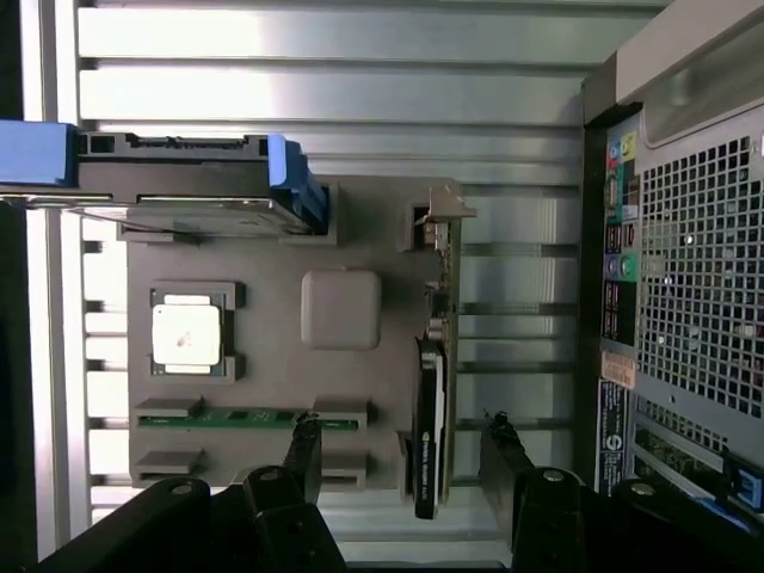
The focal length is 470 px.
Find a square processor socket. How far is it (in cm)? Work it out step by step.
Position in the image: (184, 328)
Edges: (152, 339), (220, 339)
Size in the image = 220 - 152 = 68 px
Real size ≈ 4.2 cm
Distance = focal length × real size / size in the image = 470 × 4.2 / 68 = 29.0 cm
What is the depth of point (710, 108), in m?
0.207
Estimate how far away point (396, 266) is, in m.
0.309
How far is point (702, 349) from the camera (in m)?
0.211
